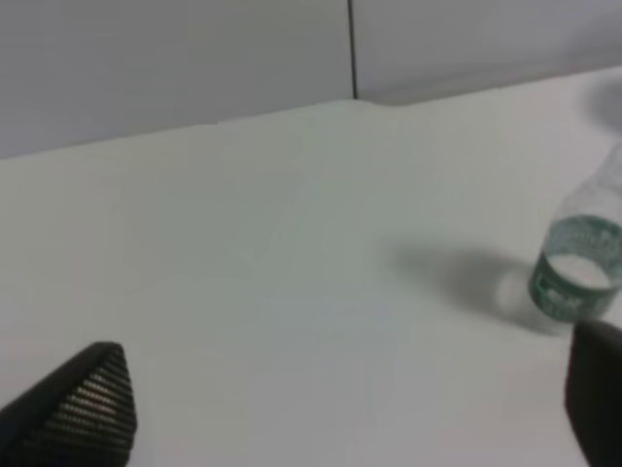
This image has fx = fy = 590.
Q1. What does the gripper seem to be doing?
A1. It seems to be reaching toward a clear bottle-like object, perhaps to pick it up, though it isn't holding it yet.

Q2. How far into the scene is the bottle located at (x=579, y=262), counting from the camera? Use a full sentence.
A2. The bottle located at (x=579, y=262) appears at a camera distance of 36.7 cm.

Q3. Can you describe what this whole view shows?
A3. A plain white surface fills most of the view, with a light grey panel or wall behind it. A clear, greenish bottle-like object lies near the right edge and casts a soft shadow. Dark gripper fingers show at the lower left and right, the left one with a ridged surface.

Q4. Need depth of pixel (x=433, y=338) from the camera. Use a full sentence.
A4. Pixel (x=433, y=338) appears at a camera distance of 41.1 cm.

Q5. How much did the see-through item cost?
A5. The photo doesn't show its price, so I can't tell.

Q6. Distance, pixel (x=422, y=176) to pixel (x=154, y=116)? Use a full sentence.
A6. The vector from pixel (x=422, y=176) to pixel (x=154, y=116) has a length of 27.2 cm.

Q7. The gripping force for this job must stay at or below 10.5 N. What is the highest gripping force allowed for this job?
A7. The highest gripping force allowed is 10.5 N.

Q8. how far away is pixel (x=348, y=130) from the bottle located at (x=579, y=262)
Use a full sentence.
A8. The 3D distance between the bottle located at (x=579, y=262) and pixel (x=348, y=130) comes to 26.1 cm.

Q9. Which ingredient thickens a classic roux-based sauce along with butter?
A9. Flour

